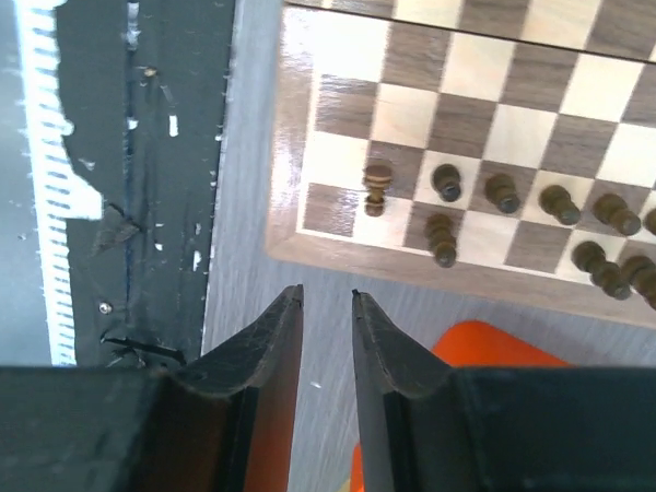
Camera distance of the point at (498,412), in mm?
Around 33 mm.
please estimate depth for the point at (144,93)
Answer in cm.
About 25.9 cm from the camera.
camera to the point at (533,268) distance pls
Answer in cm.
25.1 cm, roughly.
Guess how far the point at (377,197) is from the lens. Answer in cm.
It's roughly 24.2 cm from the lens.
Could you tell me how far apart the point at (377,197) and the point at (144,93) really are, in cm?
roughly 15.4 cm
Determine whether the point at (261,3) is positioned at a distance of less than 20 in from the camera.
yes
